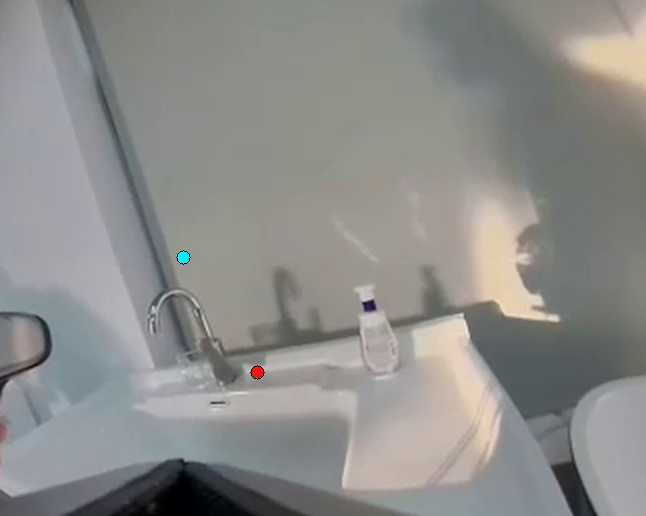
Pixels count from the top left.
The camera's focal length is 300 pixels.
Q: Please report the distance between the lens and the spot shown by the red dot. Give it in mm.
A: 618 mm
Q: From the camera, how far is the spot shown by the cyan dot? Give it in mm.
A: 802 mm
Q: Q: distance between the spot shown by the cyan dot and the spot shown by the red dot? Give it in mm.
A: 411 mm
